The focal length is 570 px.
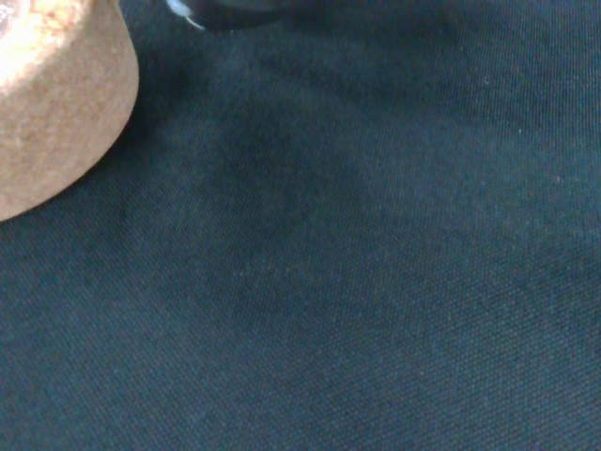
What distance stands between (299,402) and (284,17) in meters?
0.100

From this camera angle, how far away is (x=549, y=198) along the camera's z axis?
120 mm

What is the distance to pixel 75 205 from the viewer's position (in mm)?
122

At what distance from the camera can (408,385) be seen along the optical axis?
0.330 feet

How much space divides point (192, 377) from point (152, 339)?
0.035 feet

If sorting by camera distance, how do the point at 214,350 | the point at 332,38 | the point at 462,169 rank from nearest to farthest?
the point at 214,350, the point at 462,169, the point at 332,38

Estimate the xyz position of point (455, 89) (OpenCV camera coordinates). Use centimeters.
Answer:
(3.6, -3.3, 13.7)

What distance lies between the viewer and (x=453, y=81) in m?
0.139

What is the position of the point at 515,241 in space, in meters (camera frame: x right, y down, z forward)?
(0.042, 0.003, 0.115)

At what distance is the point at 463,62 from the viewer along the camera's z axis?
0.465ft

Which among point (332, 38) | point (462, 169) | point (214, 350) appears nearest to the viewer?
point (214, 350)

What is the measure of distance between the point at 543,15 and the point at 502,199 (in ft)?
0.199

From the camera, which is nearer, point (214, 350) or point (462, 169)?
point (214, 350)

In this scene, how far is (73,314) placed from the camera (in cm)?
10.9

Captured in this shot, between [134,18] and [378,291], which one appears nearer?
[378,291]

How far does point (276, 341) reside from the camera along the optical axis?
0.105m

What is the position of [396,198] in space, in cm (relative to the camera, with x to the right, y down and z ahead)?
(2.0, -0.6, 12.1)

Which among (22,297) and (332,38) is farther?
(332,38)

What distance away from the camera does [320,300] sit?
109 millimetres

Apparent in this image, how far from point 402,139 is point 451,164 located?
1.2 cm

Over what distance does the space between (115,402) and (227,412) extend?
20 mm

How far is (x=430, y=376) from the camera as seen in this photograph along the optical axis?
10.1cm

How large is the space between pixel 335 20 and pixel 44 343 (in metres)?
0.104
